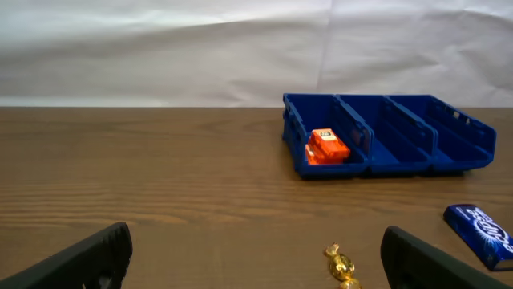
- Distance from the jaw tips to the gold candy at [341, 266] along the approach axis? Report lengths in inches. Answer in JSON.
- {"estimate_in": 4.5}
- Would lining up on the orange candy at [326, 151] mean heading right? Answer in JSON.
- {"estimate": true}
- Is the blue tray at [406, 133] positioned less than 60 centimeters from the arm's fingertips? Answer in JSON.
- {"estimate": true}
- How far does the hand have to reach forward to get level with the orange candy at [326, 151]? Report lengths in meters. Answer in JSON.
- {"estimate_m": 0.279}
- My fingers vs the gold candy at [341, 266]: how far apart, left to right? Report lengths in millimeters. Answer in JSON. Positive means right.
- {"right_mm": 84}
